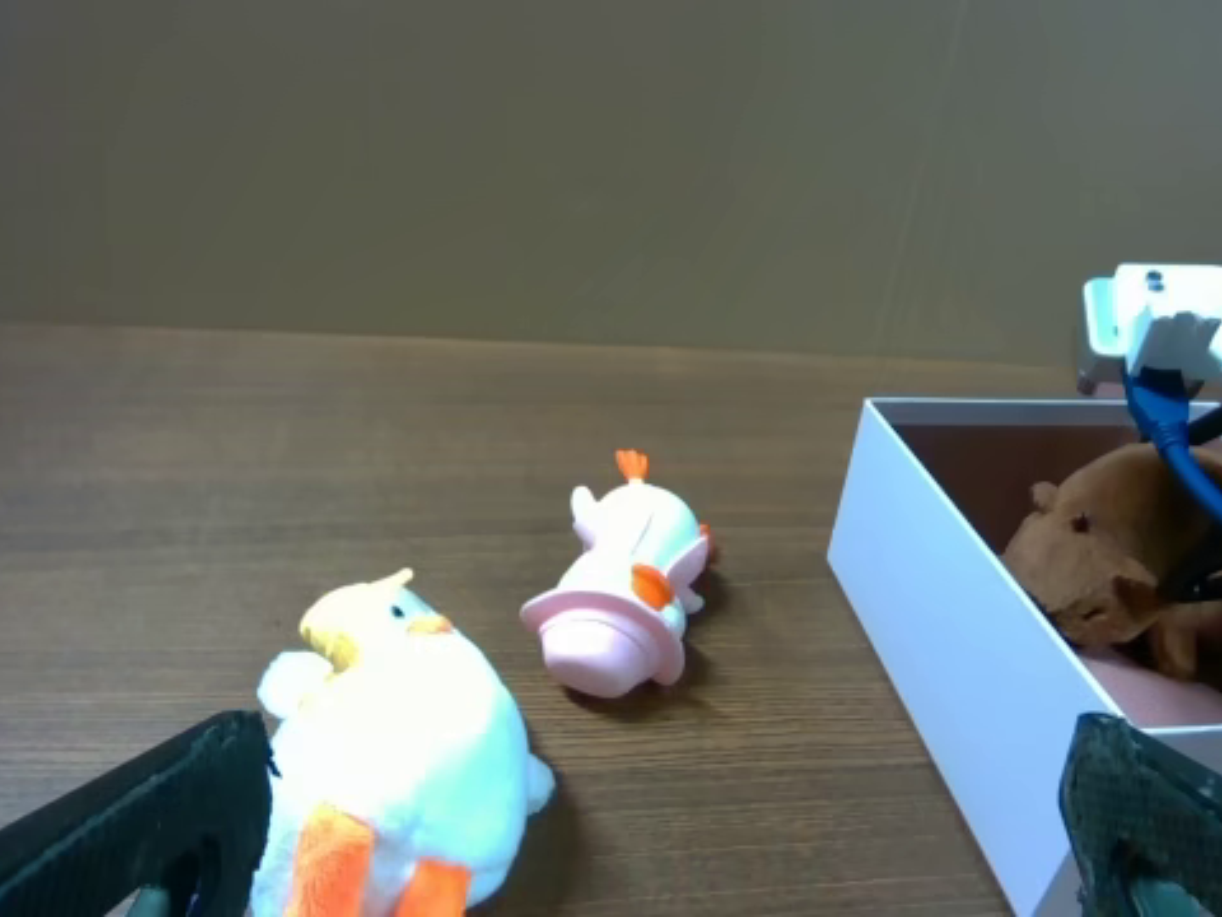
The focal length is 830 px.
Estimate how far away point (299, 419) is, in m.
0.489
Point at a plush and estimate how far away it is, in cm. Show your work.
Pixel: (1113, 526)
Endpoints: (1060, 484), (1196, 653)
Apparent size = √((1196 - 1060)² + (653 - 484)²) = 217 px
Real size ≈ 9.3 cm
Depth = focal length × real size / apparent size = 830 × 9.3 / 217 = 35.6 cm
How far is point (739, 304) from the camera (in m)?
0.624
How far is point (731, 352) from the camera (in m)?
0.633
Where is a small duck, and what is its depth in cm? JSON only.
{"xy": [609, 620], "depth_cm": 30.1}
